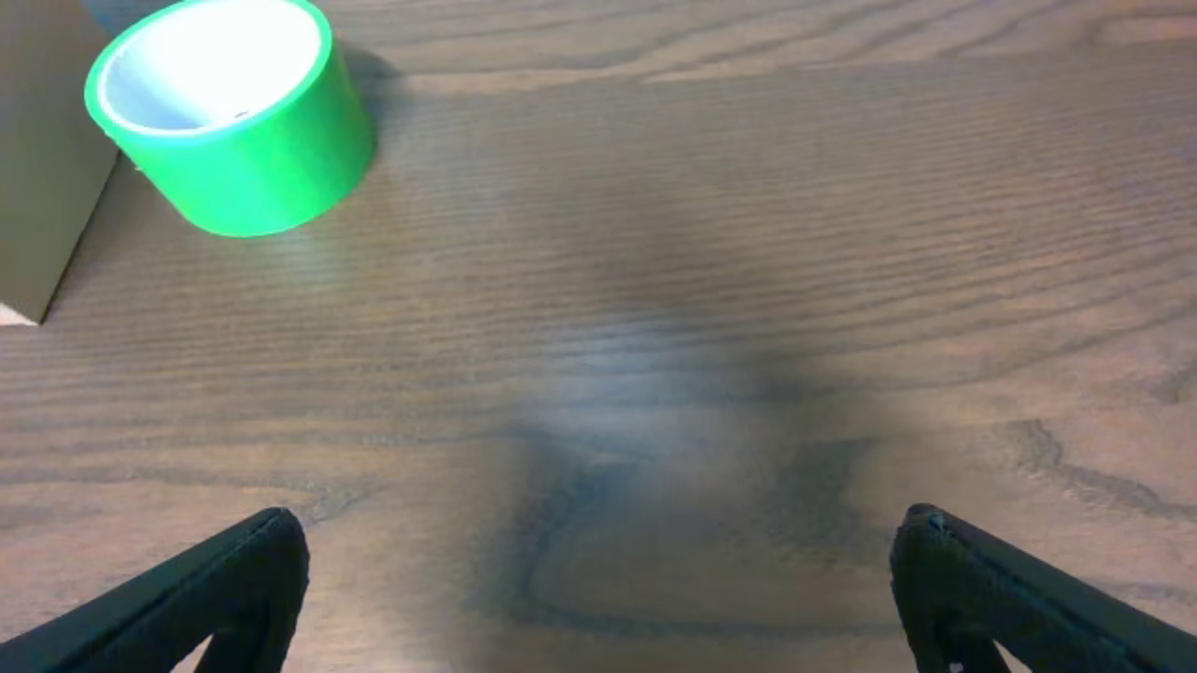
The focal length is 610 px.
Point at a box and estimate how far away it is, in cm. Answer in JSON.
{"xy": [57, 150], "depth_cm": 23.3}
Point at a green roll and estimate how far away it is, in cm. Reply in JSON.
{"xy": [221, 96], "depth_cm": 26.8}
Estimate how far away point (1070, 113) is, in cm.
26.5
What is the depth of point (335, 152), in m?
0.24
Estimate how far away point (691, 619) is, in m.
0.17
